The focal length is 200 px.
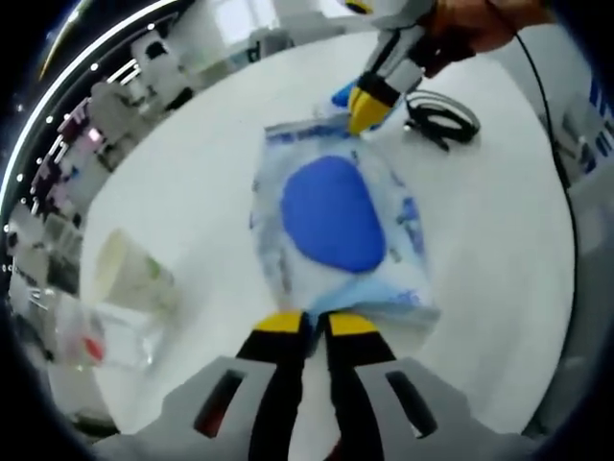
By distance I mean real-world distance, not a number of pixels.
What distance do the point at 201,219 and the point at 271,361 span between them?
0.636 ft

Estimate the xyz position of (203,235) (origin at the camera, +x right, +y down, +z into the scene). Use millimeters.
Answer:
(-118, 9, 197)

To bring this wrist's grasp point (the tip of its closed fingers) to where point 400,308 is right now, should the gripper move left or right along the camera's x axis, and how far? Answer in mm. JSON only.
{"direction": "right", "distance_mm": 59}

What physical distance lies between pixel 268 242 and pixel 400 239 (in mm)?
103

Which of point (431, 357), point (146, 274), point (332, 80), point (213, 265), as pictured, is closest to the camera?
point (431, 357)

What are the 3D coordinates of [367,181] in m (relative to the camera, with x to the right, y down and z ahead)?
(0.047, -0.039, 0.171)

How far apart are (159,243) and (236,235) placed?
0.419 feet

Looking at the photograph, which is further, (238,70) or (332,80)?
(238,70)

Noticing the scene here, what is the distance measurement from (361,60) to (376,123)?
1.697 ft

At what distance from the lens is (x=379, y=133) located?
230 mm

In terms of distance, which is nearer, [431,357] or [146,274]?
[431,357]

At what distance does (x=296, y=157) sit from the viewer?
0.621 feet

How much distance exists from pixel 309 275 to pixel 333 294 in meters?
0.022

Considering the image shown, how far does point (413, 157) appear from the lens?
0.648 feet

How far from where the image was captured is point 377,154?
0.623ft

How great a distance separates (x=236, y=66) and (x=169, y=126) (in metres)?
2.359

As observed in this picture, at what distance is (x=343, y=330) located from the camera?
0.090m

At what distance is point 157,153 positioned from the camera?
0.389m

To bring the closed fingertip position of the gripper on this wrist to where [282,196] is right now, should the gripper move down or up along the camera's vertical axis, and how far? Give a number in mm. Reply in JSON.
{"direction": "up", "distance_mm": 77}

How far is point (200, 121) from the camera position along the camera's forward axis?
0.410m

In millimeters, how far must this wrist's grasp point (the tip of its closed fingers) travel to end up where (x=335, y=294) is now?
18

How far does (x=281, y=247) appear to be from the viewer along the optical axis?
157 millimetres

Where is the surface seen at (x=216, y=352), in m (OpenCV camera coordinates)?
(-0.080, 0.103, 0.130)

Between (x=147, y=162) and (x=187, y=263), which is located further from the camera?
(x=147, y=162)

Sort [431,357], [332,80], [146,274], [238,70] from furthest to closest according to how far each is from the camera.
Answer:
[238,70], [332,80], [146,274], [431,357]

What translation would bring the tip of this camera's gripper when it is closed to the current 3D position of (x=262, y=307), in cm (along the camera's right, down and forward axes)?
(-3.7, 1.2, 2.1)

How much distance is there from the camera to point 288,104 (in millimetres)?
330
